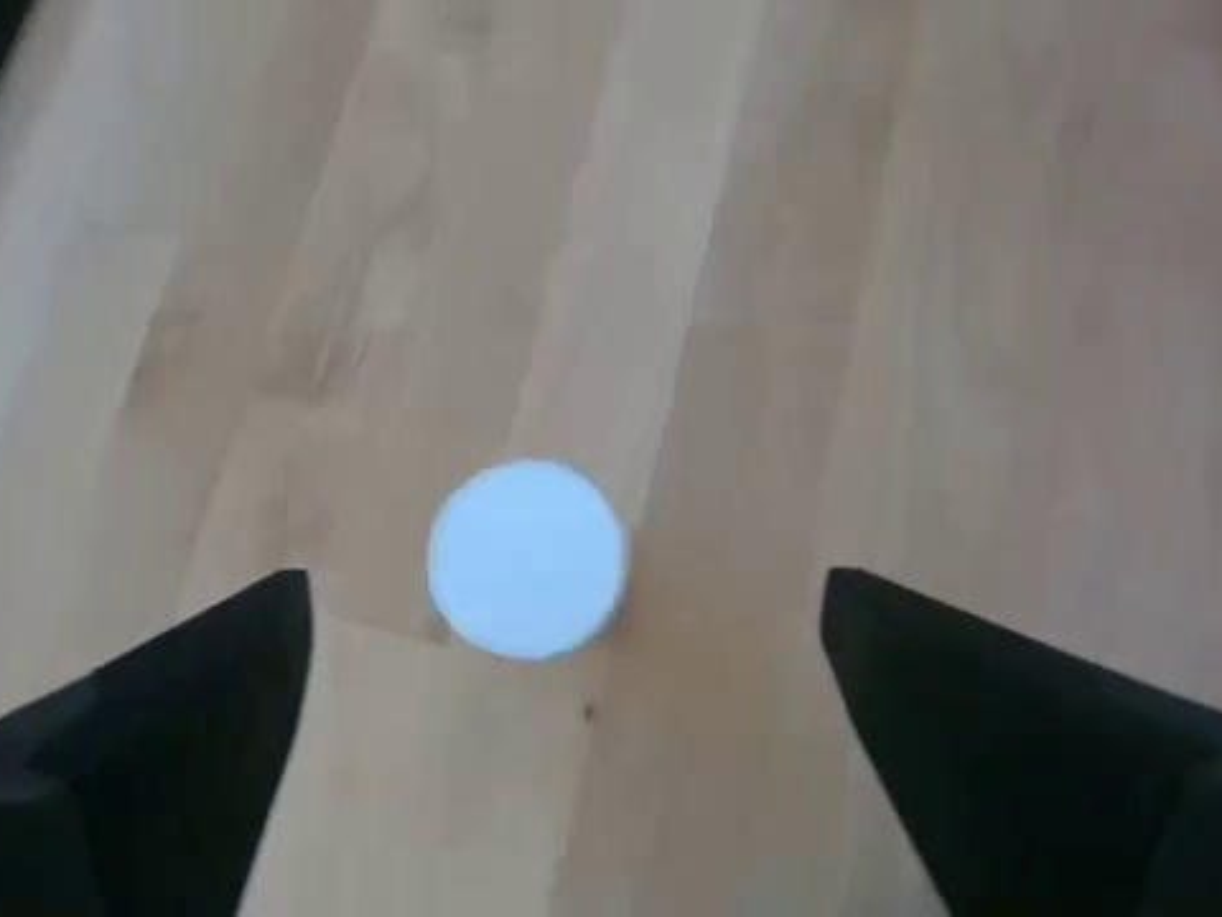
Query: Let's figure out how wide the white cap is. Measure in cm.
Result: 4.4 cm
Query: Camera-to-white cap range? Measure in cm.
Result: 18.2 cm
